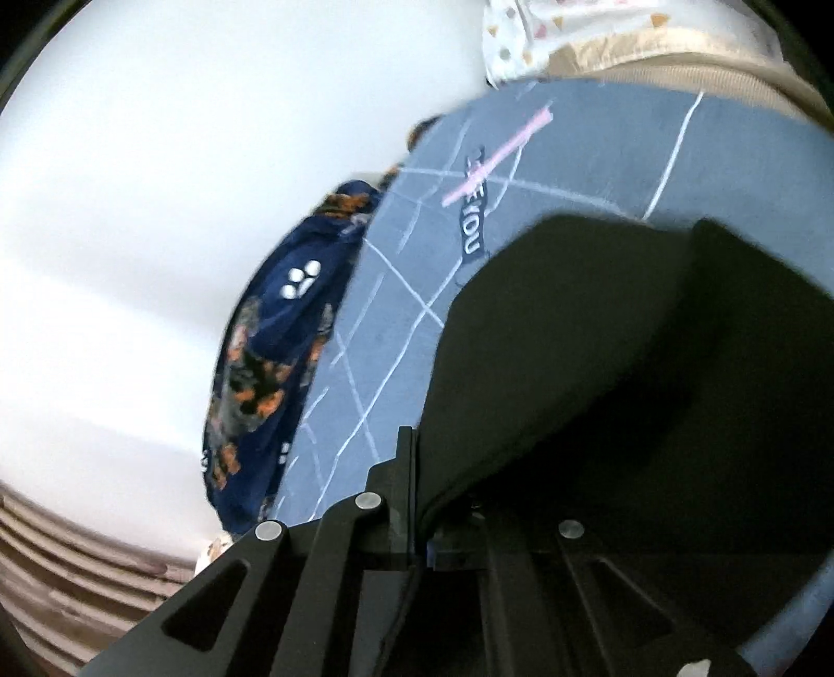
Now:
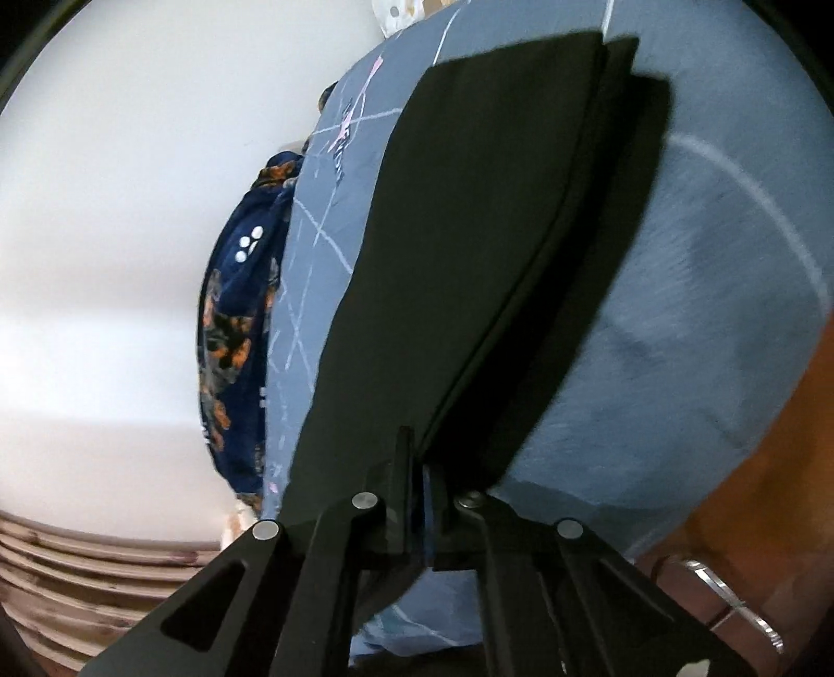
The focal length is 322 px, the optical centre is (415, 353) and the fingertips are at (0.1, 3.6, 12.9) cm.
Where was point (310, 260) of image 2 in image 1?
[404, 338]
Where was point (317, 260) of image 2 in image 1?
[415, 340]
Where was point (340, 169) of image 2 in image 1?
[476, 240]
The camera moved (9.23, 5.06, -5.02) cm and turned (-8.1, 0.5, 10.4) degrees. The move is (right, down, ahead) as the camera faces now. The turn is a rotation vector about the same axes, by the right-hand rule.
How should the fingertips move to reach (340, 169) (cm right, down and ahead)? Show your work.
Match in image 1: (476, 240)
Lens distortion: too large to triangulate
Estimated depth ≈ 25.8 cm
Right of the camera ≈ -7.0 cm
Down from the camera ≈ -17.1 cm
From the fingertips = (right, down, depth) − fingertips = (-7.0, -17.1, 25.8) − (0.1, 3.6, 12.9) = (-7.1, -20.7, 12.9) cm
Would closing now pinch that exact spot? no
